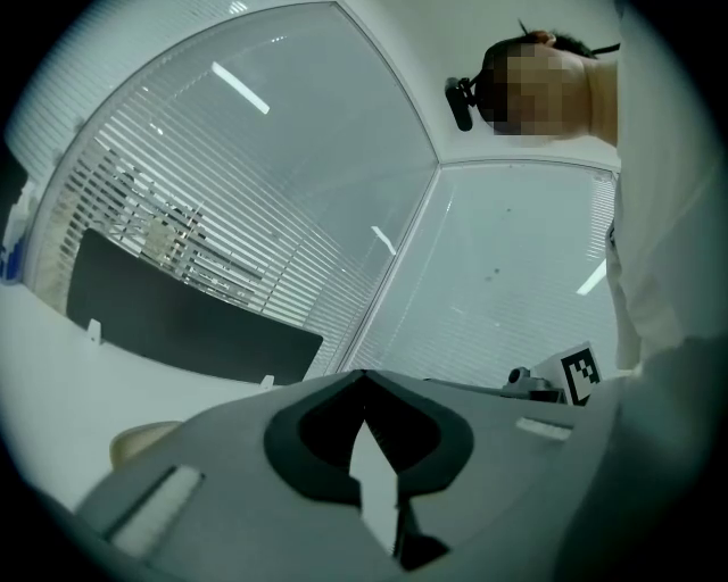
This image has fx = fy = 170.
- By how much does the camera's distance to the spot at (410, 322) exceed its distance to the spot at (224, 344)?
- 13.3 in.
- How far away does the spot at (497, 367) sit from the point where this was shot?
- 18.4 in.
- camera to the spot at (515, 306) distance pls
- 19.8 in.
- which is deeper the spot at (419, 375) or the spot at (342, 307)
- The spot at (342, 307).
- Give me the depth of the spot at (439, 282).
- 28.3 in.
